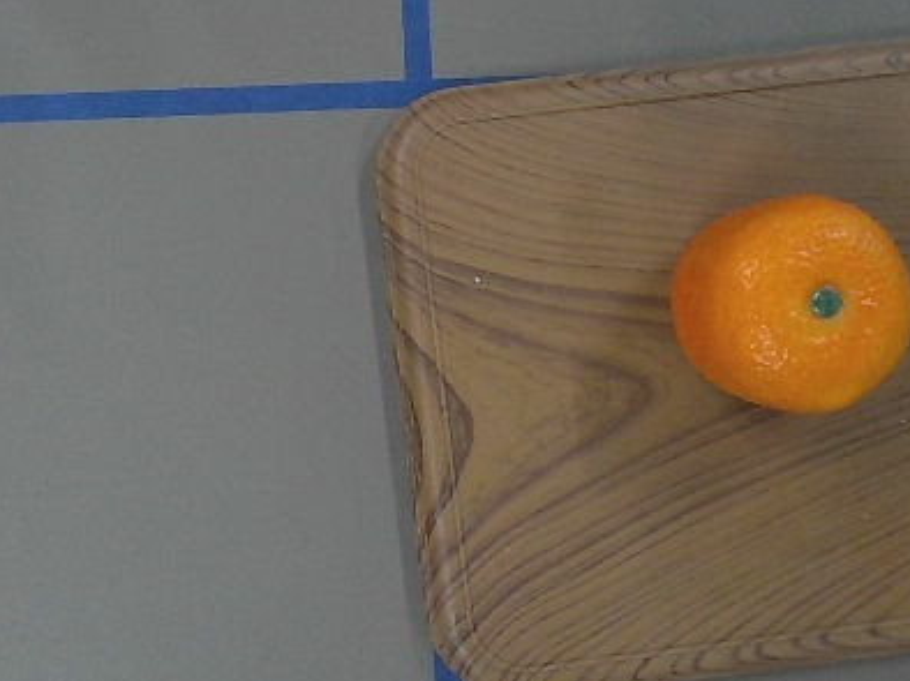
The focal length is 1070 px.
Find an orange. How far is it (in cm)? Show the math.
Location: (793, 301)
Edge pixels: (794, 197), (794, 412)
Apparent size = 412 − 197 = 215 px
Actual size ≈ 6.8 cm
Distance from the camera = focal length × actual size / apparent size = 1070 × 6.8 / 215 = 33.8 cm
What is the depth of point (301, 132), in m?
0.39
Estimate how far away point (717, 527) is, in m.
0.37
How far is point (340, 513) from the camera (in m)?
0.39
